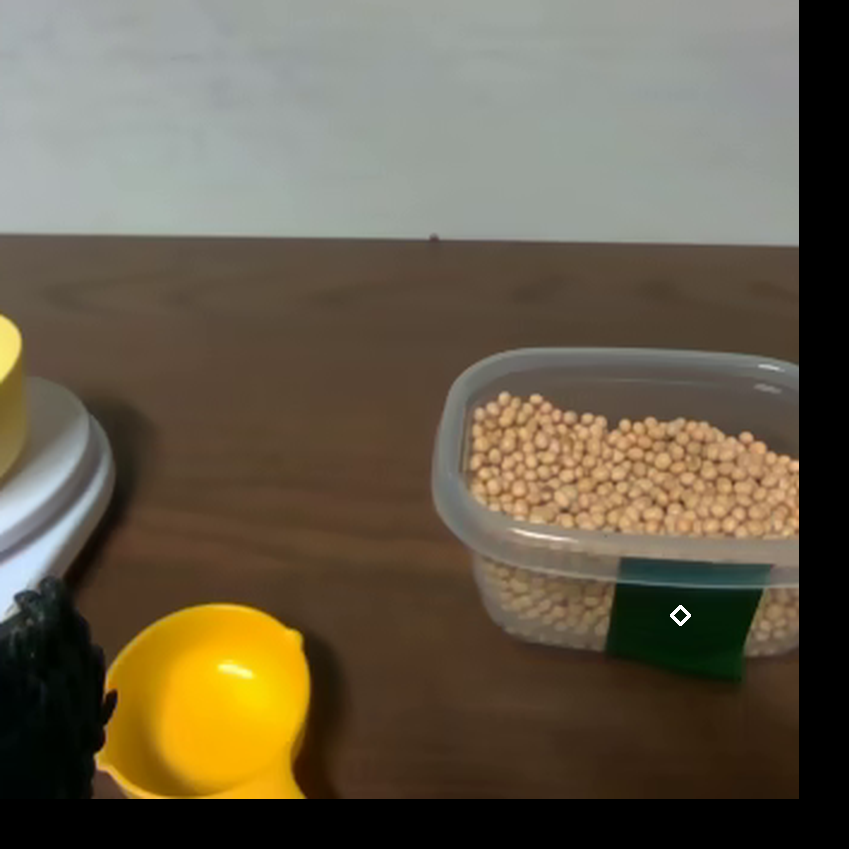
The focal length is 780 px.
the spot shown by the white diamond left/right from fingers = 72 millimeters right
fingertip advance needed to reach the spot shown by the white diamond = 124 millimeters
